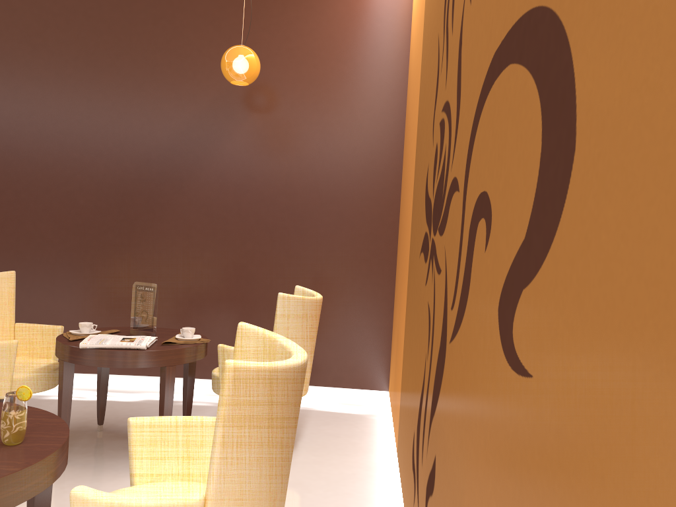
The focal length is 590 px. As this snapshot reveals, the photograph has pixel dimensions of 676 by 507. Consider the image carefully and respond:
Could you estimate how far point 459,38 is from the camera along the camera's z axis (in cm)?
181

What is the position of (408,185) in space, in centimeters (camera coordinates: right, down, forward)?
(48, -47, 401)

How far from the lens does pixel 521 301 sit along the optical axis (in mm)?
892

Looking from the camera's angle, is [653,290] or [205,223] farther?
[205,223]

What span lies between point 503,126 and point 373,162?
155 inches

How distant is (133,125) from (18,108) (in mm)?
921

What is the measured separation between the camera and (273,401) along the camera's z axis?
1.51m

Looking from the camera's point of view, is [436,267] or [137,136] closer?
[436,267]

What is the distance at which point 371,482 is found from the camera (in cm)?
327

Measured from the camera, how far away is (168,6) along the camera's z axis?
497cm

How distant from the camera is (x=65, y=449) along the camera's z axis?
1.75 meters

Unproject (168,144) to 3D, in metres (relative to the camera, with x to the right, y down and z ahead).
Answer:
(-1.45, -0.93, 4.99)

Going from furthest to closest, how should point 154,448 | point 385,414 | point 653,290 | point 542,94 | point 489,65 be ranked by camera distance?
point 385,414
point 154,448
point 489,65
point 542,94
point 653,290

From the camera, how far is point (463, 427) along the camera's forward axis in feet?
4.34

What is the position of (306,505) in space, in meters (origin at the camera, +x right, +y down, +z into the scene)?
(-0.16, 1.27, 2.94)

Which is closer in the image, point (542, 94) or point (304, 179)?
point (542, 94)

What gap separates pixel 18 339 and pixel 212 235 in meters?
1.72

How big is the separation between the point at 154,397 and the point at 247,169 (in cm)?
203

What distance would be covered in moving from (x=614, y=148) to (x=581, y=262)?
0.44ft

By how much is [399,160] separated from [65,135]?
9.23ft

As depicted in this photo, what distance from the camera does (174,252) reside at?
501cm

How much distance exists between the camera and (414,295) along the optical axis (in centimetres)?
288

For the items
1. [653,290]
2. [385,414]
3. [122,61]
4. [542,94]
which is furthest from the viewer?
[122,61]
